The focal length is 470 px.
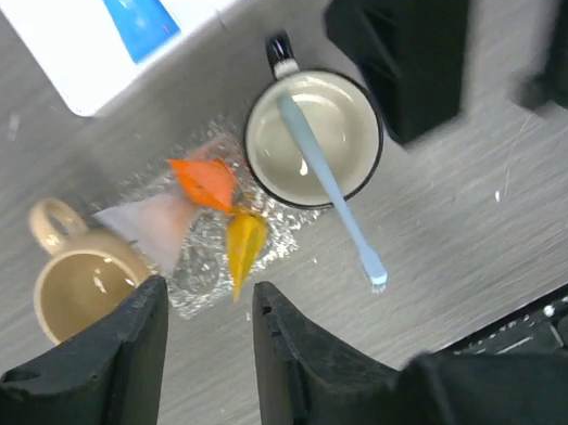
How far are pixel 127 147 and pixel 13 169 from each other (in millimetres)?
109

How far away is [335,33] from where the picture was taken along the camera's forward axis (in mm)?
193

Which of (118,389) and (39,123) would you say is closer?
(118,389)

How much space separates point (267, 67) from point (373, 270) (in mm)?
208

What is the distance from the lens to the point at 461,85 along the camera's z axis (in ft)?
0.474

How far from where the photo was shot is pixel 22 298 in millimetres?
414

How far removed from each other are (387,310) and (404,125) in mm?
301

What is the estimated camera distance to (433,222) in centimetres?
42.1

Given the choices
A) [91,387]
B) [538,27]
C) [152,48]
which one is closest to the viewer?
[91,387]

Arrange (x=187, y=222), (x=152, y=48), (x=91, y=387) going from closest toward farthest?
(x=91, y=387) < (x=187, y=222) < (x=152, y=48)

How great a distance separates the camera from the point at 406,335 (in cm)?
43.4

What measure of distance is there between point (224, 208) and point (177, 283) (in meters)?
0.099

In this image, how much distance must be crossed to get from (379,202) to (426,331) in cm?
12.4

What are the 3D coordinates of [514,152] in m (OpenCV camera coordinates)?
(0.186, -0.049, 0.415)

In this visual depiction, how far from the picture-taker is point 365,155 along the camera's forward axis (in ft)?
1.030

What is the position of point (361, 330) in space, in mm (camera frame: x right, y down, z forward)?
(68, 106, 432)

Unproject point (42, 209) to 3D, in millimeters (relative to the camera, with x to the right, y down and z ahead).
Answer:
(-182, -2, 333)

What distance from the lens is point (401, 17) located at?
0.478ft

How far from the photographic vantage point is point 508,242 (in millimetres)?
426

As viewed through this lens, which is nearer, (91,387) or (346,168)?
(91,387)

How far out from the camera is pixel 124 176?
402 mm

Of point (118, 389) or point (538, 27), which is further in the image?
point (538, 27)

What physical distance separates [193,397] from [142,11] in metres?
0.346
